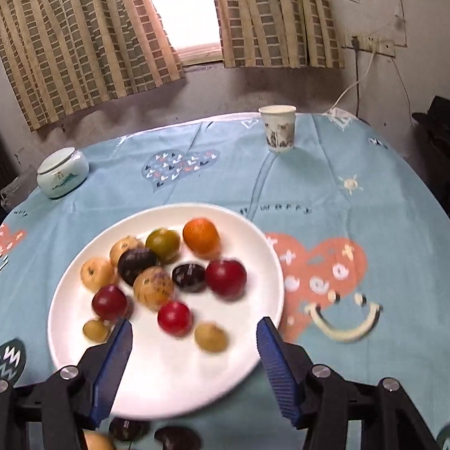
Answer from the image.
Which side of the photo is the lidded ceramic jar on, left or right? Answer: Left.
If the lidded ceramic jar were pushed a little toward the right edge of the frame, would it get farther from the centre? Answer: No.
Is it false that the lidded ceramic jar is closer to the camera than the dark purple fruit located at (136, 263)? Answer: Yes.
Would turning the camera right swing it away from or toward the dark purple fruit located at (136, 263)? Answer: Away from.
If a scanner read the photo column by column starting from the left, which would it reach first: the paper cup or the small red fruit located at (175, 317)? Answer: The small red fruit.
